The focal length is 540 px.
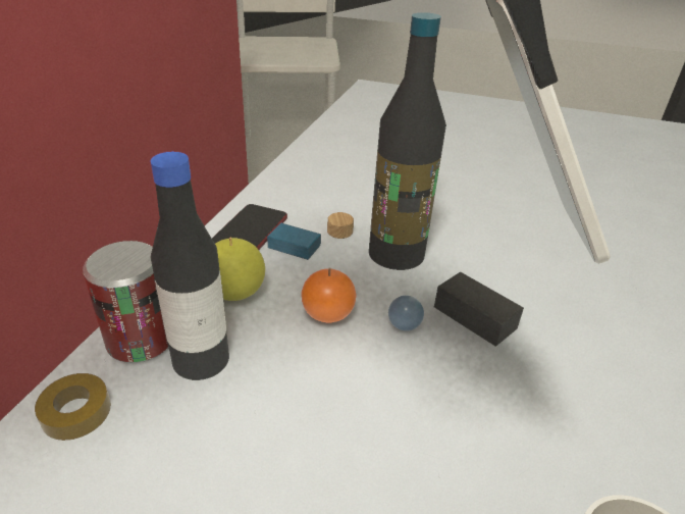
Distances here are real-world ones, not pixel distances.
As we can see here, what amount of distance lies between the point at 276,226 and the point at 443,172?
0.334 meters

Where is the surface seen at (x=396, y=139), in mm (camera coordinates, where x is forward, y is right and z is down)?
(609, 60, -132)

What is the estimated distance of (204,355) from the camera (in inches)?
20.67

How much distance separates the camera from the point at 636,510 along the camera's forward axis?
381 millimetres

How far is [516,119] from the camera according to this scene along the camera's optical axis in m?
1.150

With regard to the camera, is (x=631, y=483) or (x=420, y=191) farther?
(x=420, y=191)

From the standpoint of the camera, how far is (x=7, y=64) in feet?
2.543

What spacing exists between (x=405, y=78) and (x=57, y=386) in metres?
0.476

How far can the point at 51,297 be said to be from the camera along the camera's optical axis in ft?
3.164

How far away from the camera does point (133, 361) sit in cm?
55.0

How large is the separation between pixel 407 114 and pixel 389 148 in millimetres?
43

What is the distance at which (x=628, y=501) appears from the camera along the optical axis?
0.378 metres

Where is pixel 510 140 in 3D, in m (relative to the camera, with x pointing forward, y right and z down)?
(1.063, 0.323, -0.225)

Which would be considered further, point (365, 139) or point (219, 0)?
point (219, 0)

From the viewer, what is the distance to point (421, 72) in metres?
0.582

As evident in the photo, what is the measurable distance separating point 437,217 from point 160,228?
471 mm
